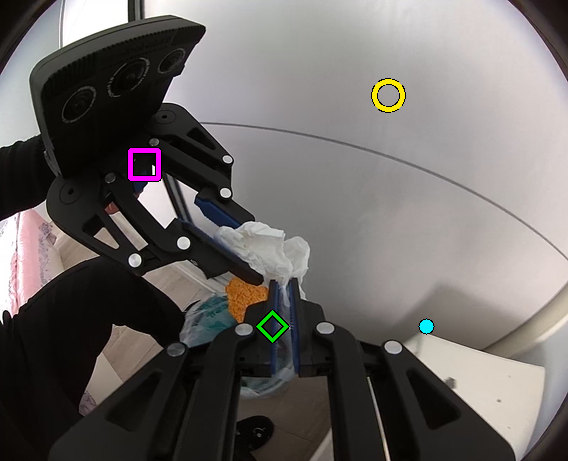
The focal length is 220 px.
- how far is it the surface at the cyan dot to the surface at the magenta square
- Around 46.3 cm
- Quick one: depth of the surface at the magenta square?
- Around 10.8 cm
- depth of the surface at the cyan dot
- Around 32.1 cm
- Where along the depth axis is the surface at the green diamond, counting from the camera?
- Around 7.8 cm
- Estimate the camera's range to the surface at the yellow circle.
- Around 15.3 cm
